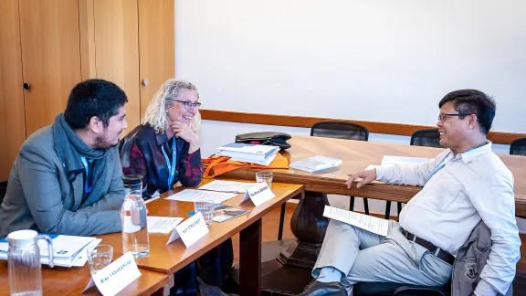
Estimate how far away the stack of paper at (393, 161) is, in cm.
303.1
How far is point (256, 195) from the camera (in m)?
2.360
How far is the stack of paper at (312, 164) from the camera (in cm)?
290.0
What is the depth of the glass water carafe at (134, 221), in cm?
167.7
